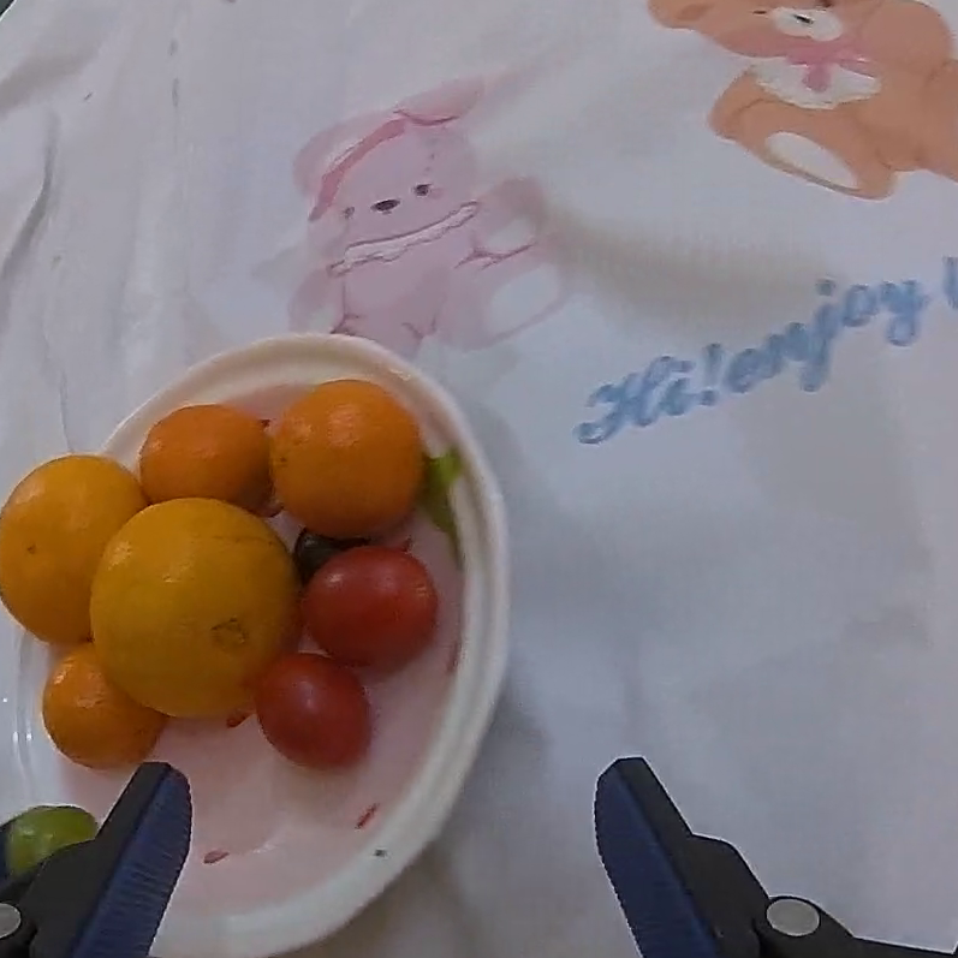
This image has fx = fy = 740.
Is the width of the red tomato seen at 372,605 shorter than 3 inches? Yes
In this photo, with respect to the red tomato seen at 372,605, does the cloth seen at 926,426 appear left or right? right
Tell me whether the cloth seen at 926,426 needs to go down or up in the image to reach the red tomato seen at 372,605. down
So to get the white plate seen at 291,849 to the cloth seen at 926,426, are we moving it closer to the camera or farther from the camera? closer
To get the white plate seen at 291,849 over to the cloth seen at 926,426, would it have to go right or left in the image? right
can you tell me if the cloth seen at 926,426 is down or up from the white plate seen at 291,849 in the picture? up
